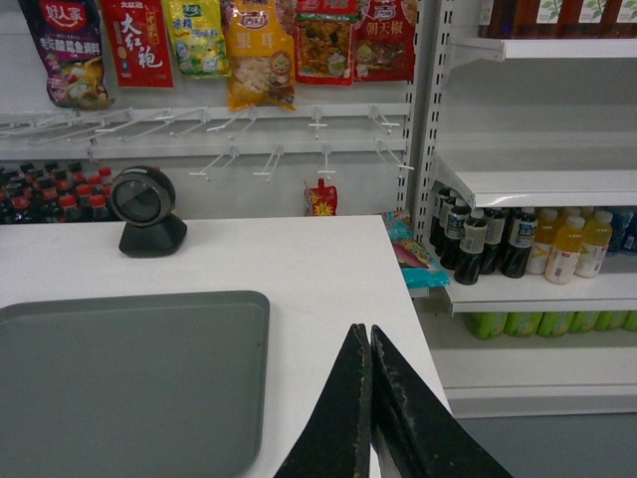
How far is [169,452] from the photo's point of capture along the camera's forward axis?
0.34 m

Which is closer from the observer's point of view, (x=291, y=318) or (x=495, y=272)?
(x=291, y=318)

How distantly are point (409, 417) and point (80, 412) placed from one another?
42.3 centimetres

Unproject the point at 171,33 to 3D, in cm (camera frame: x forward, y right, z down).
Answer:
(94.2, -36.6, -50.2)

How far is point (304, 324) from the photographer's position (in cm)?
49.1

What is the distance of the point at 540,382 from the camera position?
1094 millimetres

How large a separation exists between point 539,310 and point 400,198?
0.49 metres

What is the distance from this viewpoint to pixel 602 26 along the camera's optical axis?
31.48 inches

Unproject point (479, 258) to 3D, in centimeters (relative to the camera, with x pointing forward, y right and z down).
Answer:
(103.5, 39.5, 3.3)

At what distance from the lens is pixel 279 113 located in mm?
1061

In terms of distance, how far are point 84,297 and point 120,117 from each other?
0.68 meters

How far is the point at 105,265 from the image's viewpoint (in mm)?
610

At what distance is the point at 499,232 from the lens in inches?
40.72

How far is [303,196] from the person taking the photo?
1205 mm

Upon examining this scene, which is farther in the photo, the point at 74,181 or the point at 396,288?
the point at 74,181

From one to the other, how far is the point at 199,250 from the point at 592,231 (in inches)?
37.79

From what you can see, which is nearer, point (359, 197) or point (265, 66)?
point (265, 66)
